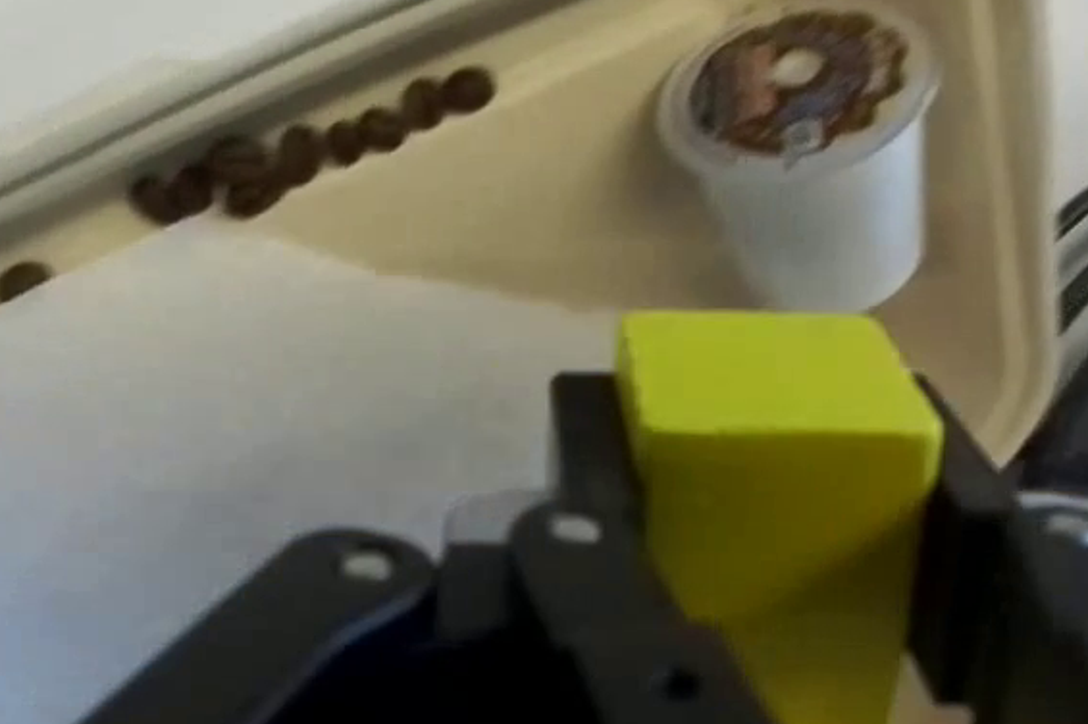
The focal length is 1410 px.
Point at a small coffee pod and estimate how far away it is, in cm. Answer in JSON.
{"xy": [825, 187], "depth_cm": 24.9}
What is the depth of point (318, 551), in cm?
12.0
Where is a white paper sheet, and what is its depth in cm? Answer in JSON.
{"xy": [162, 397], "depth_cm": 26.7}
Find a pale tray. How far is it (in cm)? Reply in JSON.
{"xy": [977, 10], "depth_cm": 25.2}
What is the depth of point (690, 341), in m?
0.165
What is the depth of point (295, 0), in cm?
26.2
